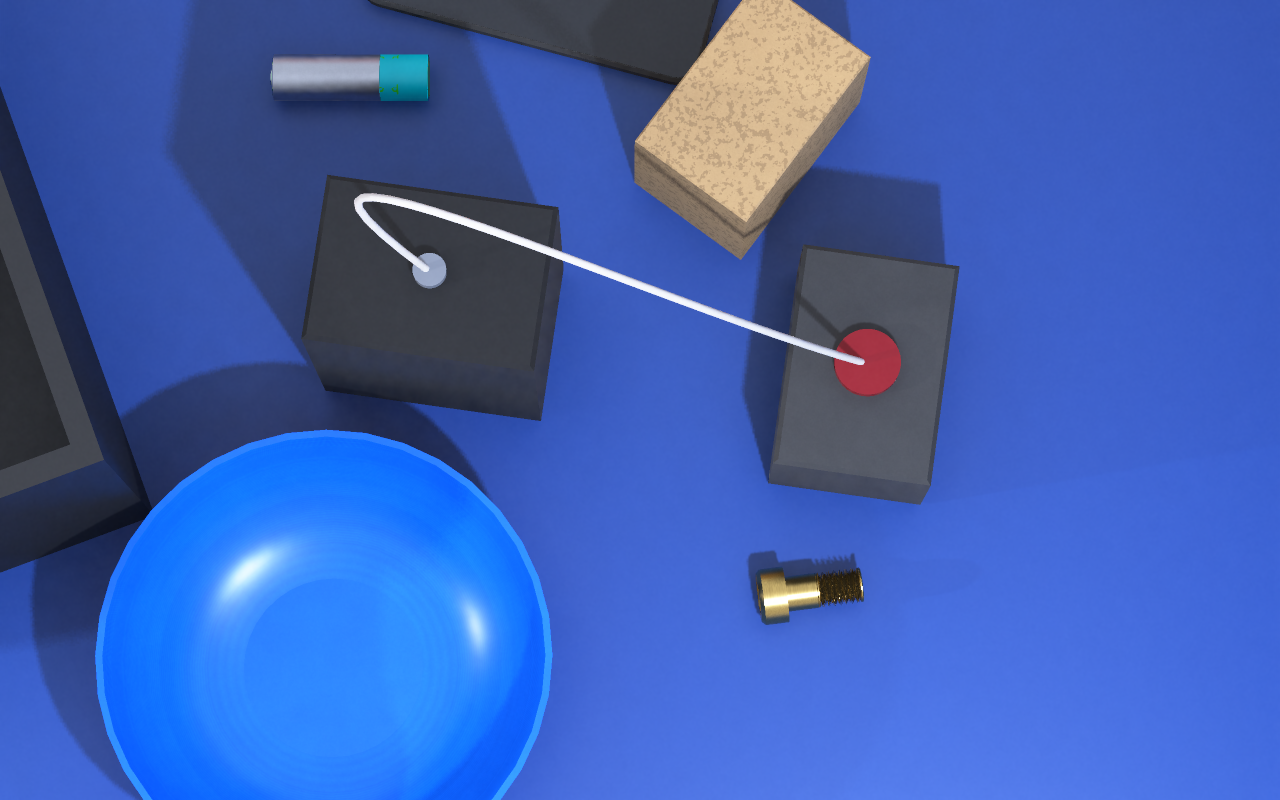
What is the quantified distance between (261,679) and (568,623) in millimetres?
138

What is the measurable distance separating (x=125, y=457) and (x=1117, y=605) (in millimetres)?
441

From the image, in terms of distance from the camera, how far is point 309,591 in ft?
5.675

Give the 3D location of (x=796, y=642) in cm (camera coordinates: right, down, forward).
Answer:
(6.9, 10.7, 173.1)

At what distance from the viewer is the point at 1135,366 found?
1751mm

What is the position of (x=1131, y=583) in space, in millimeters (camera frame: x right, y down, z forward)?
(218, 81, 1735)

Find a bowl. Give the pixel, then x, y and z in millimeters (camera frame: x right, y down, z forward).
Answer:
(324, 631), at (-139, 102, 1727)

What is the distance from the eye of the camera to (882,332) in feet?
5.519

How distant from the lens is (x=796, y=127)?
1682 mm

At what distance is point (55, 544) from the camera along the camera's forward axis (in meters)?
1.717

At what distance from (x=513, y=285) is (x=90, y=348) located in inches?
8.66

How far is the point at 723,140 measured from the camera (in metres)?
1.681

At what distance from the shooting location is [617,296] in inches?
69.12

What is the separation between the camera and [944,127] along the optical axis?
1.769 meters

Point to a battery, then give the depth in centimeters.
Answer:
(350, 77), 175.0 centimeters

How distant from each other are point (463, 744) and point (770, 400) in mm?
206
